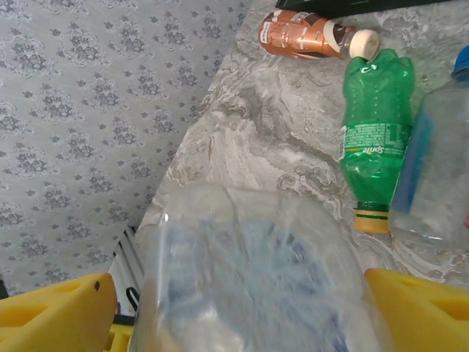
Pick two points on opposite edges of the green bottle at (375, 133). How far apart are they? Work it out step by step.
True size ≈ 16.0 cm
Edge pixels: (370, 231), (380, 51)
Size in the image = √((380 - 370)² + (231 - 51)²) = 180 px
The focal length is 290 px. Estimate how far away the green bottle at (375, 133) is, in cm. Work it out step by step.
Distance = focal length · true size / size in the image = 290 · 16.0 / 180 = 25.8 cm
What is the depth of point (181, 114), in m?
0.648
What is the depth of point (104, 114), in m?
0.563
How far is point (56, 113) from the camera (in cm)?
52.0
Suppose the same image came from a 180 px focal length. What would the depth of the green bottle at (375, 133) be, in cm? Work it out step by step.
Distance = focal length · true size / size in the image = 180 · 16.0 / 180 = 16.0 cm
